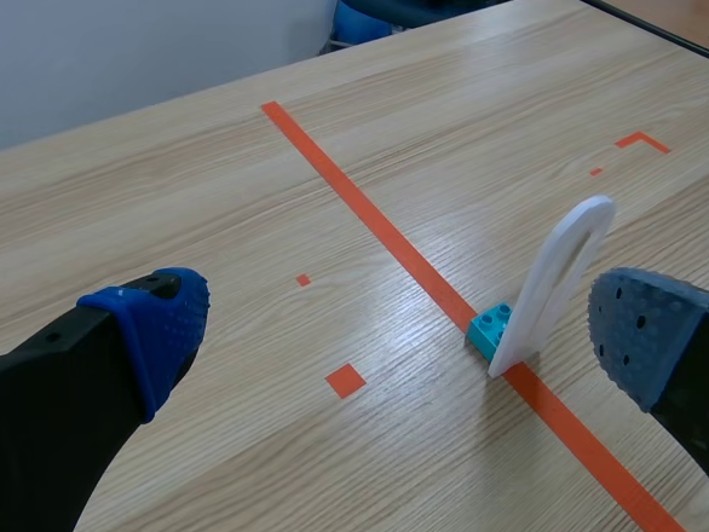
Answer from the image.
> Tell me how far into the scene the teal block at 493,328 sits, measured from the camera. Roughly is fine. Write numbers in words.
thirty-one centimetres
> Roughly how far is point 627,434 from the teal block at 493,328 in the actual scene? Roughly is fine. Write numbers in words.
ten centimetres
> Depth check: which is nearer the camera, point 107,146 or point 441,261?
point 441,261
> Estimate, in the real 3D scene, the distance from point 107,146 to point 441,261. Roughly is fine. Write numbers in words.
thirty-two centimetres
